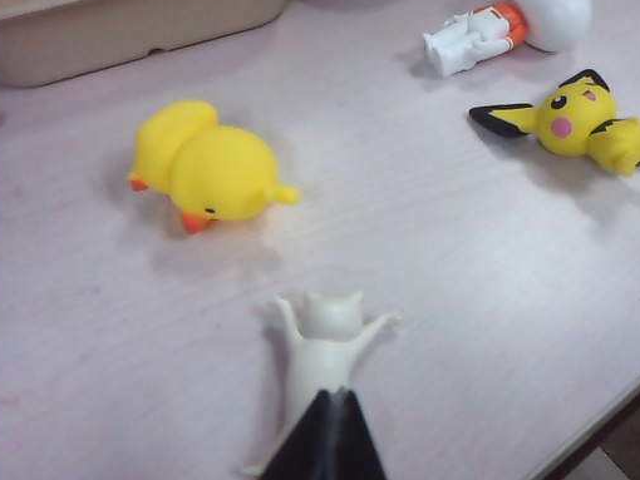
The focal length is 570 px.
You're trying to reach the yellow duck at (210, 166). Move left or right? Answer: From the hand's current position, the yellow duck at (210, 166) is to the left.
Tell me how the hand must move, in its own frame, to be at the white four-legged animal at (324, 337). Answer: Measured from the fingertips in the gripper frame, the white four-legged animal at (324, 337) lies 12 mm left, 45 mm down and 62 mm forward.
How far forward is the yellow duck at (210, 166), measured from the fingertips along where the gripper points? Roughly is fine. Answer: To be level with the yellow duck at (210, 166), the gripper must still advance 106 mm.
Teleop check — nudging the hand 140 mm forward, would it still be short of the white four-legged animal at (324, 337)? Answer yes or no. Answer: no
